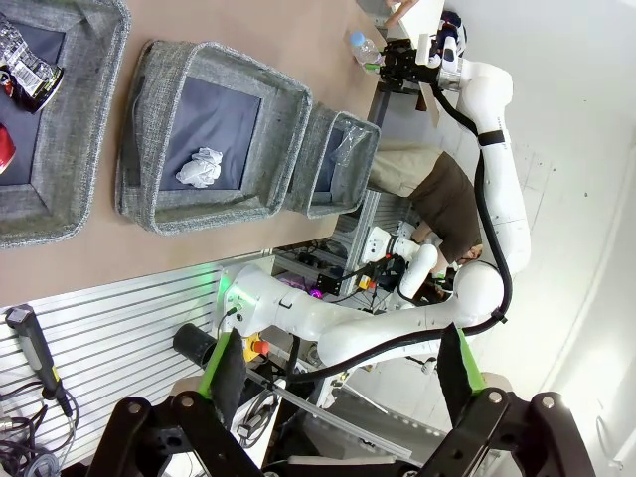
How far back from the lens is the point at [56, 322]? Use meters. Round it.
I'd estimate 0.5 m.
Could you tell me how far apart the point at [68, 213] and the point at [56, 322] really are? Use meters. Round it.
Around 0.3 m, point to point.
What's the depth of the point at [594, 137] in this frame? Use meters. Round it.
The depth is 2.4 m.
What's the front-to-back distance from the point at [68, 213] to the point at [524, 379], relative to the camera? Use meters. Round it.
Looks like 2.7 m.
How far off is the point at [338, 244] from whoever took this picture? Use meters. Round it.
Approximately 2.1 m.
